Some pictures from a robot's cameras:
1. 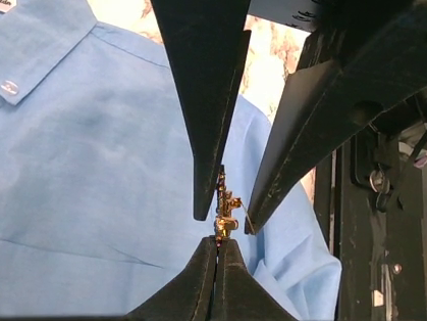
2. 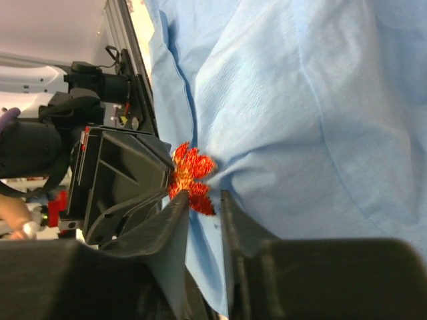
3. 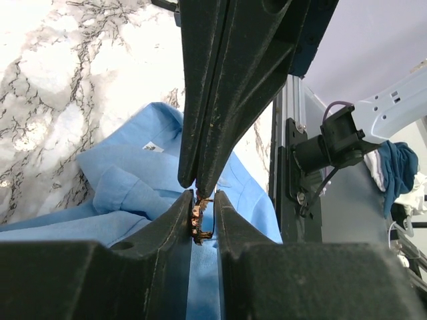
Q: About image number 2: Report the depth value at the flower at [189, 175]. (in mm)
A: 155 mm
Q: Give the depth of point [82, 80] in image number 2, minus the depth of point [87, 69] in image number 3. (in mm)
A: 221 mm
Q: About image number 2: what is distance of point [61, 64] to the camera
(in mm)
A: 815 mm
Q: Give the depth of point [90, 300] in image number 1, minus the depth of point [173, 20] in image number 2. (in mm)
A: -165 mm
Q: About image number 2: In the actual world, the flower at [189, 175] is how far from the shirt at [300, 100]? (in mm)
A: 83 mm
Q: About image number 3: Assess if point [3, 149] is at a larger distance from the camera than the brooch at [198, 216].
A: yes
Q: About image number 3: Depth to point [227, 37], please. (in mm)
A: 89 mm
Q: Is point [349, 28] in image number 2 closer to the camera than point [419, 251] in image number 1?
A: yes
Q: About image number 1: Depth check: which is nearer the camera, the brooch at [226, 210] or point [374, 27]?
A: point [374, 27]
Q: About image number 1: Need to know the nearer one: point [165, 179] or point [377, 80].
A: point [377, 80]
